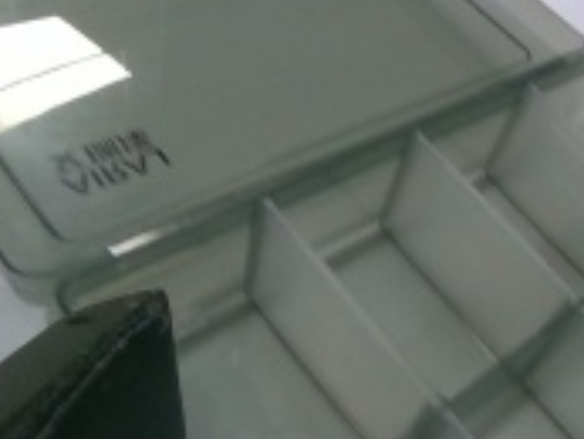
The spot at (400,308) further away than the spot at (494,373)?
yes
Guess how far the spot at (376,406) is from the lens.
16.8 cm
What's the camera depth reading for the spot at (15,417)?
6.8 cm
